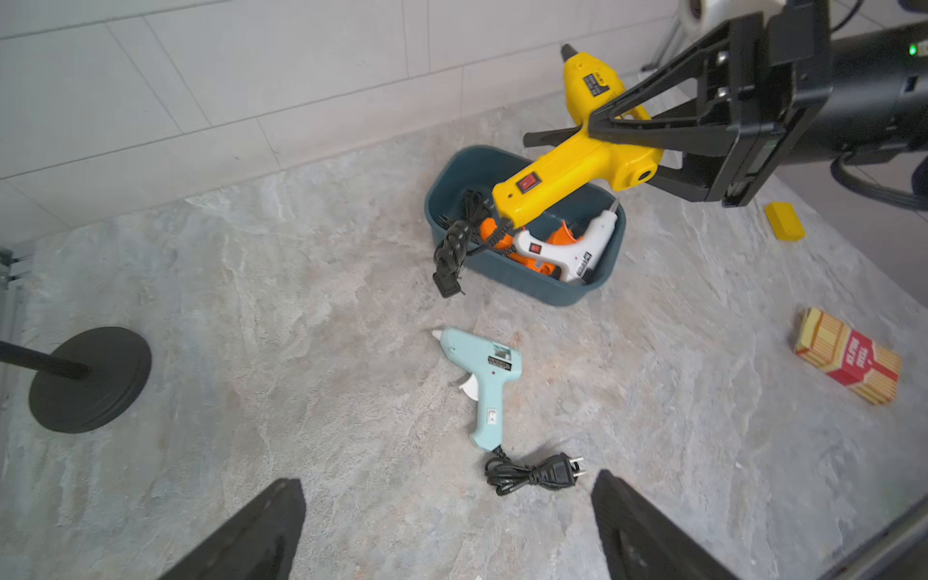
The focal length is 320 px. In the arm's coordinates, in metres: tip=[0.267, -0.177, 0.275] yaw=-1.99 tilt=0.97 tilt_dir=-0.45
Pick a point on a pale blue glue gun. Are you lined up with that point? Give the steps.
Pale blue glue gun: pixel (491, 361)
Where the gripper would land if lowered straight down: (439, 492)
Offset right in the image ≈ 0.056 m
Offset up in the image ≈ 0.120 m
Image right, in the arm's axes = (cos(yaw), sin(yaw)) = (cos(-1.99), sin(-1.99)) = (-0.407, -0.913)
Image up, in the arm's axes = (-sin(yaw), cos(yaw)) = (0.913, -0.407)
Move = offset right * image right + offset up * image up = 0.056 * (-0.407, -0.913) + 0.120 * (0.913, -0.407) = (0.087, -0.100) m
Goal = tip + move = (0.267, -0.177) + (0.087, -0.100) = (0.354, -0.277) m
Length of the move = sqrt(0.087^2 + (-0.100)^2) = 0.133 m
Lined up (within 0.02 m)? 0.133 >= 0.02, so no
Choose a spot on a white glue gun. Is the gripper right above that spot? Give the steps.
White glue gun: pixel (578, 256)
Where the gripper would land if lowered straight down: (439, 492)
Offset right in the image ≈ 0.170 m
Offset up in the image ≈ 0.242 m
Image right, in the arm's axes = (cos(yaw), sin(yaw)) = (cos(-1.99), sin(-1.99)) = (-0.407, -0.913)
Image up, in the arm's axes = (-sin(yaw), cos(yaw)) = (0.913, -0.407)
Move = offset right * image right + offset up * image up = 0.170 * (-0.407, -0.913) + 0.242 * (0.913, -0.407) = (0.152, -0.254) m
Goal = tip + move = (0.267, -0.177) + (0.152, -0.254) = (0.419, -0.431) m
Length of the move = sqrt(0.152^2 + (-0.254)^2) = 0.296 m
Lined up (within 0.02 m)? 0.296 >= 0.02, so no
